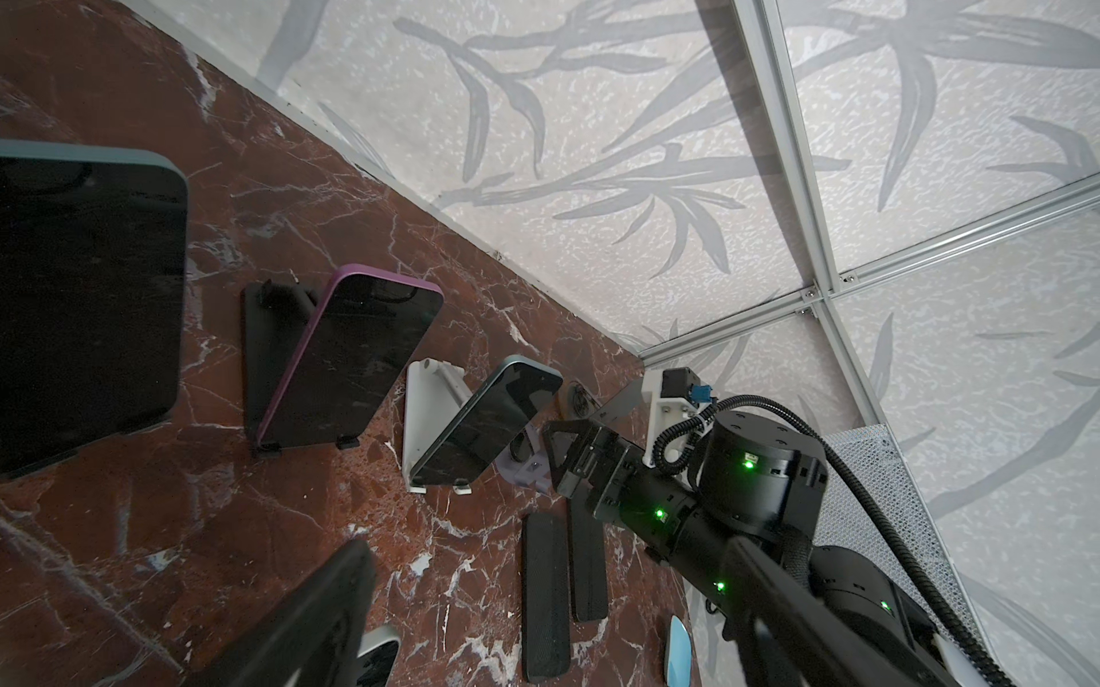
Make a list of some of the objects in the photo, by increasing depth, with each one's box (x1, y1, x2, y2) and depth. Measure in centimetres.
- silver smartphone: [355, 625, 400, 687], 16.7 cm
- pink smartphone: [256, 264, 443, 450], 23.4 cm
- black phone stand: [241, 279, 359, 457], 30.5 cm
- silver smartphone: [410, 355, 563, 486], 31.4 cm
- white phone stand: [402, 358, 473, 494], 39.9 cm
- black rectangular bar: [522, 512, 571, 683], 40.9 cm
- light blue object: [665, 616, 692, 687], 58.5 cm

